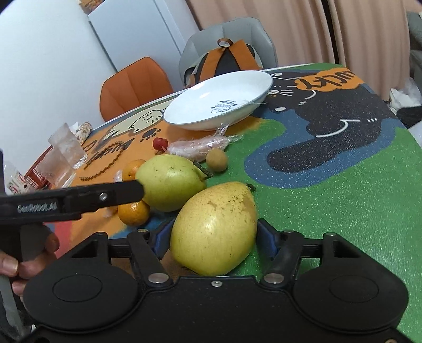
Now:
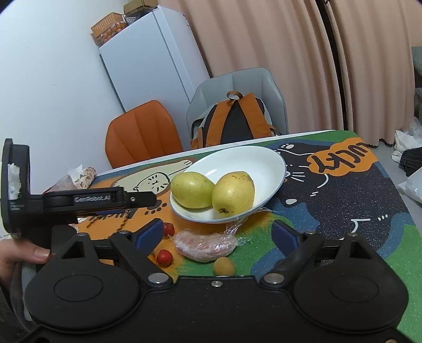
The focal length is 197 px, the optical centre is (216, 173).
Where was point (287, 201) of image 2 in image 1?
[276, 109]
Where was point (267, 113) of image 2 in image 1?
[258, 57]
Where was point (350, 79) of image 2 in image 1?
[342, 35]
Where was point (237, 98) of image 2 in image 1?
[228, 45]
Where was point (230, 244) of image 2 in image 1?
[222, 139]
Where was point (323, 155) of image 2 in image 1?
[310, 78]
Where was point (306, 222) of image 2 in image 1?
[295, 122]
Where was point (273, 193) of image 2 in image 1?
[260, 94]
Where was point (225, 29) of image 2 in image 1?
out of view
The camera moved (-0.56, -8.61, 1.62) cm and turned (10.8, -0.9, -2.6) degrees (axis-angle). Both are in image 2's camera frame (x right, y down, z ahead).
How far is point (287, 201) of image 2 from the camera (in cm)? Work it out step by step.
Match in image 1: (276, 109)
Lens distortion: too large to triangulate
Depth by eye ≈ 29.5 cm
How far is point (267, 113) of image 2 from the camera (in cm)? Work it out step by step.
Match in image 1: (258, 57)
Lens distortion: too large to triangulate
Depth by eye ≈ 73.3 cm
